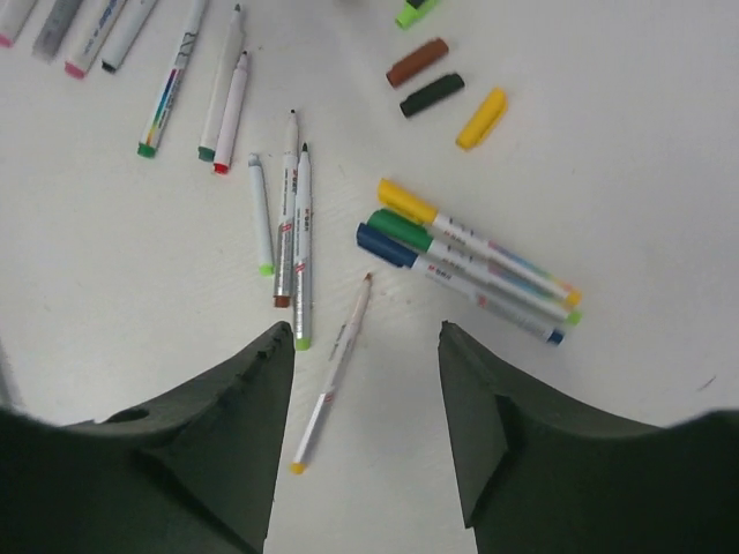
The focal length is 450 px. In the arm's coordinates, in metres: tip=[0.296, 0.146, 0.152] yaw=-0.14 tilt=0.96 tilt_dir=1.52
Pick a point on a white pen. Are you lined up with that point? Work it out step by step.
White pen: at (340, 358)
Going straight down, the gripper lands at: (397, 324)
Gap right in the picture ≈ -0.036 m
Gap up in the picture ≈ -0.021 m
Picture right, in the arm's axes = (cos(yaw), sin(yaw)) = (cos(-0.14), sin(-0.14)) = (0.990, -0.140)
Picture up, in the arm's axes = (-sin(yaw), cos(yaw)) = (0.140, 0.990)
Move = gap right · picture right + gap up · picture up = -0.036 · (0.990, -0.140) + (-0.021) · (0.140, 0.990) = (-0.039, -0.016) m
Target = tip + move = (0.296, 0.146) + (-0.039, -0.016) = (0.257, 0.130) m
Distance to move = √((-0.039)² + (-0.016)²) = 0.042 m
Lined up (within 0.02 m)? 0.042 ≥ 0.02, so no
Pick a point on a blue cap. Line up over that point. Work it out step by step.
Blue cap: at (371, 239)
Going straight down, the gripper lands at: (397, 324)
Gap right in the picture ≈ -0.016 m
Gap up in the picture ≈ 0.053 m
Picture right, in the arm's axes = (cos(yaw), sin(yaw)) = (cos(-0.14), sin(-0.14)) = (0.990, -0.140)
Picture up, in the arm's axes = (-sin(yaw), cos(yaw)) = (0.140, 0.990)
Move = gap right · picture right + gap up · picture up = -0.016 · (0.990, -0.140) + 0.053 · (0.140, 0.990) = (-0.008, 0.055) m
Target = tip + move = (0.296, 0.146) + (-0.008, 0.055) = (0.288, 0.201) m
Distance to move = √((-0.008)² + 0.055²) = 0.056 m
Lined up to begin with (within 0.02 m)? 0.056 ≥ 0.02, so no
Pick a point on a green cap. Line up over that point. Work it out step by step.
Green cap: at (390, 224)
Going straight down, the gripper lands at: (397, 324)
Gap right in the picture ≈ -0.003 m
Gap up in the picture ≈ 0.062 m
Picture right, in the arm's axes = (cos(yaw), sin(yaw)) = (cos(-0.14), sin(-0.14)) = (0.990, -0.140)
Picture up, in the arm's axes = (-sin(yaw), cos(yaw)) = (0.140, 0.990)
Move = gap right · picture right + gap up · picture up = -0.003 · (0.990, -0.140) + 0.062 · (0.140, 0.990) = (0.006, 0.062) m
Target = tip + move = (0.296, 0.146) + (0.006, 0.062) = (0.302, 0.208) m
Distance to move = √(0.006² + 0.062²) = 0.062 m
Lined up to begin with (within 0.02 m)? 0.062 ≥ 0.02, so no
